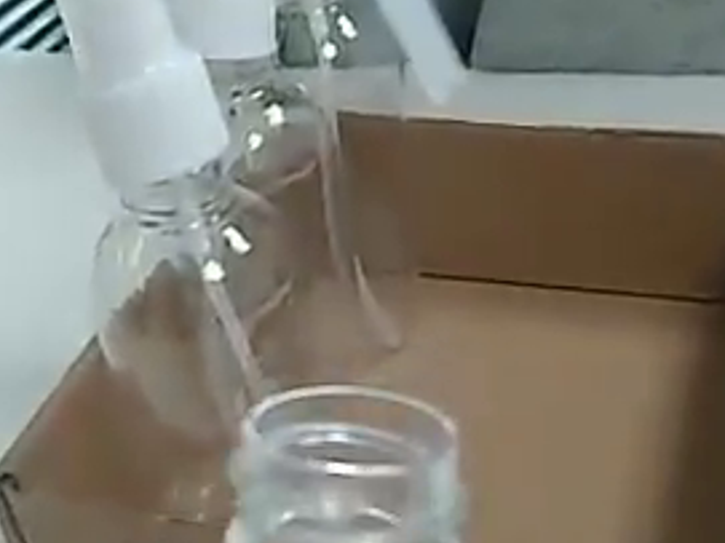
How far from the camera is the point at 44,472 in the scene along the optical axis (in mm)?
250

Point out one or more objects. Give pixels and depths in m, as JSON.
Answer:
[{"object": "cardboard box", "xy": [648, 215], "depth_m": 0.330}]

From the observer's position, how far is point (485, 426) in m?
0.31

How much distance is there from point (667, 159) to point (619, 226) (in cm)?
2.5

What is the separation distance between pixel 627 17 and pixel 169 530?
29.8cm

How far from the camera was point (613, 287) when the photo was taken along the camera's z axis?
346mm

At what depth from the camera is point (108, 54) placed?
0.675 feet

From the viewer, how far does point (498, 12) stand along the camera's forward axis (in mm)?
474

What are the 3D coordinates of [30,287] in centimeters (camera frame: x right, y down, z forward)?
(-10.6, 0.5, 38.6)

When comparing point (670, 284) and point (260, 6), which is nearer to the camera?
point (260, 6)

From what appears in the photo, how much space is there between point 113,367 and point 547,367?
5.18 inches

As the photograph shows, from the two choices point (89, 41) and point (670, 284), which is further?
point (670, 284)

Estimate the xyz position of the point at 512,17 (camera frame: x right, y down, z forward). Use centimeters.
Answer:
(5.7, -9.6, 47.2)

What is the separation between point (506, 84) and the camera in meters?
0.48

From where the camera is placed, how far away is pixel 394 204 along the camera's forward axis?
356mm

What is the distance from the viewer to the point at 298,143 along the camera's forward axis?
27.6cm

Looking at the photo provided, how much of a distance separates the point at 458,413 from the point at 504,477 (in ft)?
0.09

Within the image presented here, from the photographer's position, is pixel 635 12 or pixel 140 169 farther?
pixel 635 12
